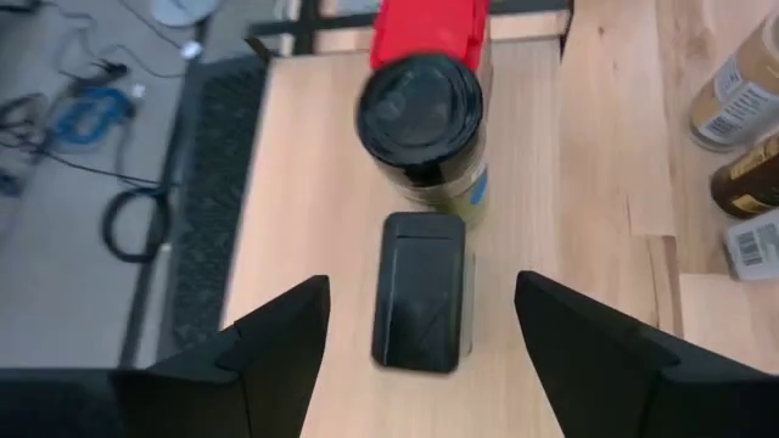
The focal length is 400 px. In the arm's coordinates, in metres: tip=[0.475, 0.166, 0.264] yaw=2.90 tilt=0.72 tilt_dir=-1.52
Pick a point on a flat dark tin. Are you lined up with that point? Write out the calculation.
Flat dark tin: pixel (421, 290)
Going straight down, the gripper lands at: (443, 305)
Error right in the picture: about -0.008 m
Error up in the picture: about 0.005 m
Picture right, in the arm's axes = (cos(yaw), sin(yaw)) = (cos(2.90), sin(2.90)) = (-0.971, 0.239)
Picture up, in the arm's axes = (-sin(yaw), cos(yaw)) = (-0.239, -0.971)
Move = error right * picture right + error up * picture up = -0.008 * (-0.971, 0.239) + 0.005 * (-0.239, -0.971) = (0.007, -0.007) m
Goal = tip + move = (0.475, 0.166) + (0.007, -0.007) = (0.482, 0.159) m
Length of the move = sqrt(0.007^2 + (-0.007)^2) = 0.010 m
Lined up (within 0.02 m)? 0.010 < 0.02, so yes
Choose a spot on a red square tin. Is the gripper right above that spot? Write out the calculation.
Red square tin: pixel (429, 28)
Going straight down, the gripper lands at: (443, 305)
Error right in the picture: about 0.000 m
Error up in the picture: about 0.116 m
Picture right, in the arm's axes = (cos(yaw), sin(yaw)) = (cos(2.90), sin(2.90)) = (-0.971, 0.239)
Picture up, in the arm's axes = (-sin(yaw), cos(yaw)) = (-0.239, -0.971)
Move = error right * picture right + error up * picture up = 0.000 * (-0.971, 0.239) + 0.116 * (-0.239, -0.971) = (-0.028, -0.113) m
Goal = tip + move = (0.475, 0.166) + (-0.028, -0.113) = (0.447, 0.053) m
Length of the move = sqrt((-0.028)^2 + (-0.113)^2) = 0.116 m
Lined up (within 0.02 m)? 0.116 >= 0.02, so no
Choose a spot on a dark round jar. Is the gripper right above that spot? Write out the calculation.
Dark round jar: pixel (421, 116)
Going straight down, the gripper lands at: (443, 305)
Error right in the picture: about -0.001 m
Error up in the picture: about 0.058 m
Picture right, in the arm's axes = (cos(yaw), sin(yaw)) = (cos(2.90), sin(2.90)) = (-0.971, 0.239)
Picture up, in the arm's axes = (-sin(yaw), cos(yaw)) = (-0.239, -0.971)
Move = error right * picture right + error up * picture up = -0.001 * (-0.971, 0.239) + 0.058 * (-0.239, -0.971) = (-0.013, -0.057) m
Goal = tip + move = (0.475, 0.166) + (-0.013, -0.057) = (0.462, 0.109) m
Length of the move = sqrt((-0.013)^2 + (-0.057)^2) = 0.058 m
Lined up (within 0.02 m)? 0.058 >= 0.02, so no
